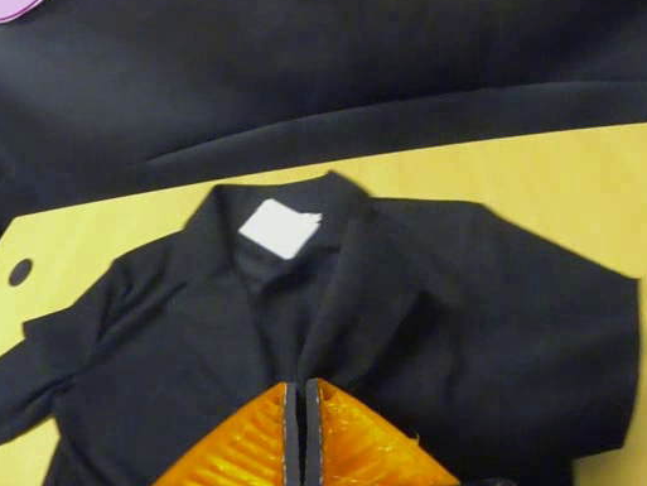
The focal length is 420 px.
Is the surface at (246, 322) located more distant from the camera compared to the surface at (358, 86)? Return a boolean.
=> False
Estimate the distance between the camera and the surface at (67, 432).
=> 276 millimeters.
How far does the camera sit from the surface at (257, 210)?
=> 445 millimeters.
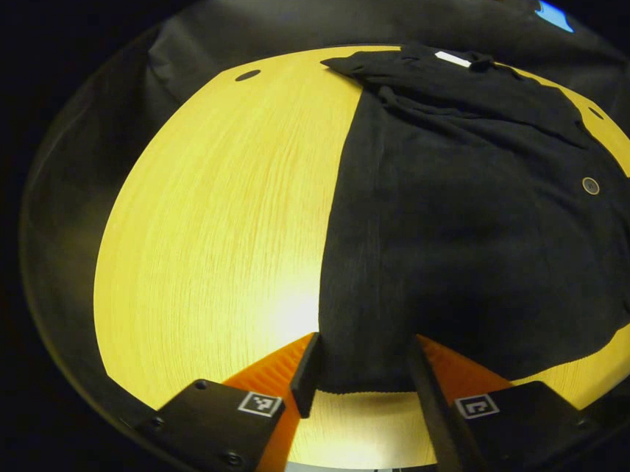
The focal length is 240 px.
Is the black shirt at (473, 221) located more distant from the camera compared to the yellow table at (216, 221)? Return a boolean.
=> False
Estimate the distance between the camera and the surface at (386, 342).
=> 126 millimeters.
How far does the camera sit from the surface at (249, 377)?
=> 89 millimeters.
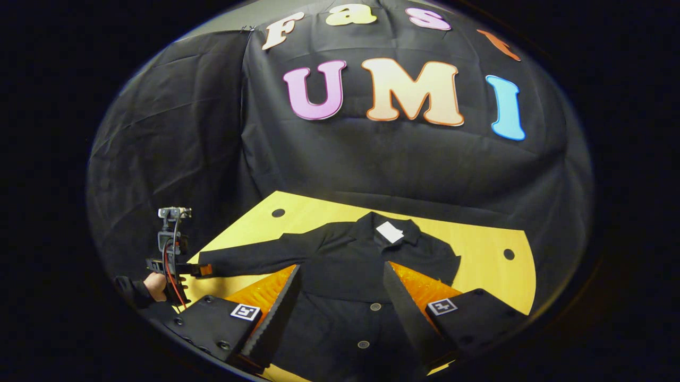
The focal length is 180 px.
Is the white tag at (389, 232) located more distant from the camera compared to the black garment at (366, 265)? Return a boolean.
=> True
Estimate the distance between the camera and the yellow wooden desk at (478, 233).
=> 443 millimeters.
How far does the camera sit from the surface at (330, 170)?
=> 800 millimeters.
